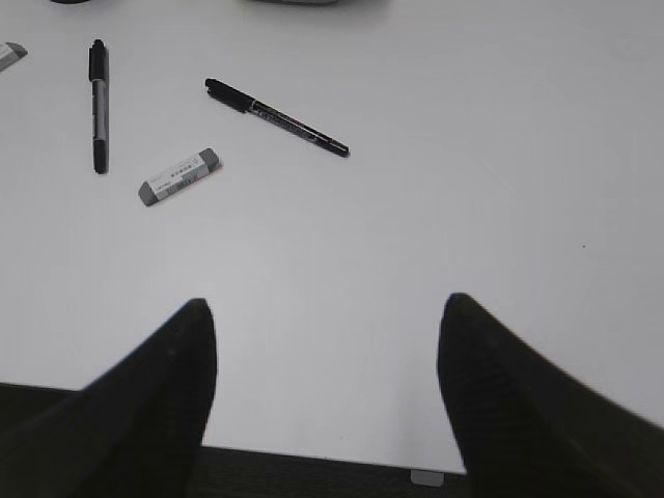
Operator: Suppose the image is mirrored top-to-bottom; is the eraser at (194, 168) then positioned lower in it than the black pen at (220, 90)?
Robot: no
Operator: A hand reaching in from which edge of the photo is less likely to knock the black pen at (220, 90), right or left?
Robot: right
